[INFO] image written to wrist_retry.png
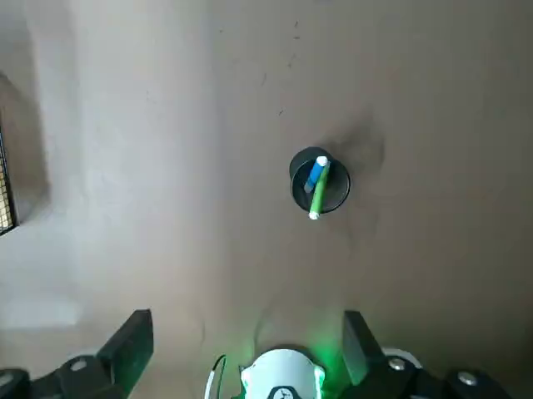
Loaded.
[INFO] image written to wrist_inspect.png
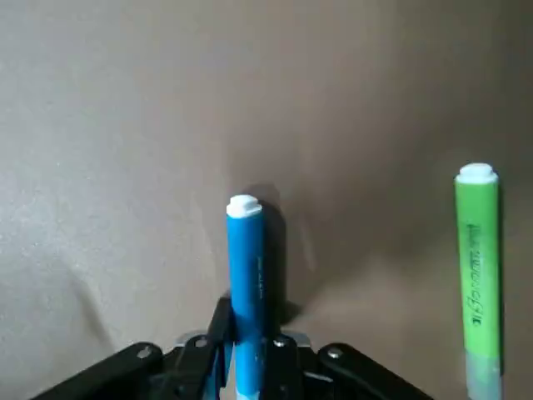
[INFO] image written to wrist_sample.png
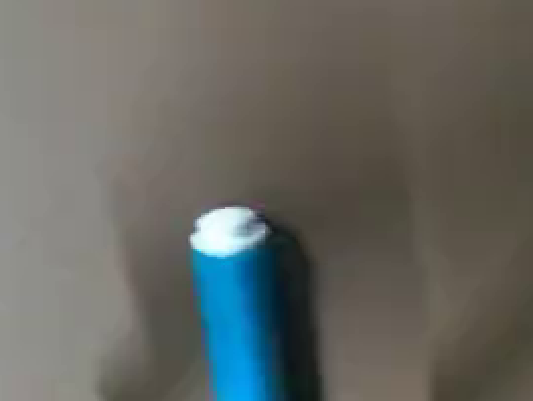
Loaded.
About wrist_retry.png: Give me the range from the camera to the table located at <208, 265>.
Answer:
about 64.9 centimeters
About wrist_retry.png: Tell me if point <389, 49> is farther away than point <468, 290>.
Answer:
nope
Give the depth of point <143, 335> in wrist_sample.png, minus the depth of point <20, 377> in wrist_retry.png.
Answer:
7.0 centimeters
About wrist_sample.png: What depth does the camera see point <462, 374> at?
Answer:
about 16.9 centimeters
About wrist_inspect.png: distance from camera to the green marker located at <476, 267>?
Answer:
about 14.5 centimeters
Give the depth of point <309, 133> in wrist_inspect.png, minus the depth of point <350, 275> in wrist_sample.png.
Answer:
-2.9 centimeters
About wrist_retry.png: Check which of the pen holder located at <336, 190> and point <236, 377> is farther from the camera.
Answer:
point <236, 377>
